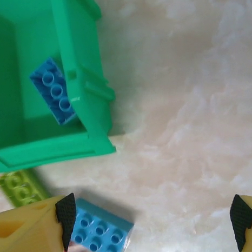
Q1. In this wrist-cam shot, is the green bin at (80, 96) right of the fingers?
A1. Nope.

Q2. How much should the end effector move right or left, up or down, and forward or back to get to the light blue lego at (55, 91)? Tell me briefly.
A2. It's 0.092m left, 0.014m up and 0.131m forward.

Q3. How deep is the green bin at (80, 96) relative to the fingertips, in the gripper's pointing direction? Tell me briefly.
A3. Roughly 0.067m ahead of the tips.

